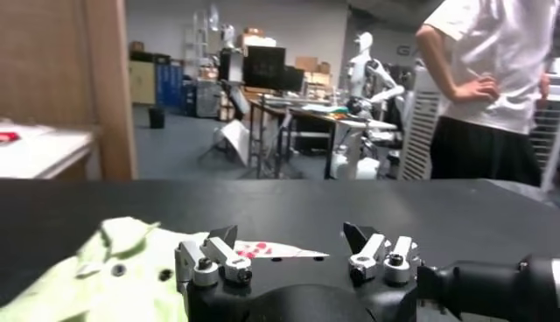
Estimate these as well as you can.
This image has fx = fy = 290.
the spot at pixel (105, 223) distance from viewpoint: 1 ft
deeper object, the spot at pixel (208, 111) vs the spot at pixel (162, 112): the spot at pixel (208, 111)
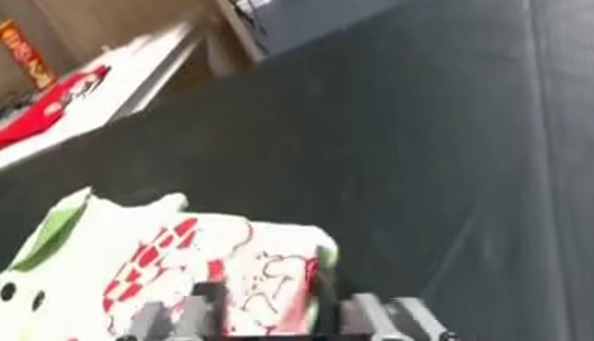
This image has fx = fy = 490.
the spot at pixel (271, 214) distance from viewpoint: 1 ft
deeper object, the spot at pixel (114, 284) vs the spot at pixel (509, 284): the spot at pixel (114, 284)
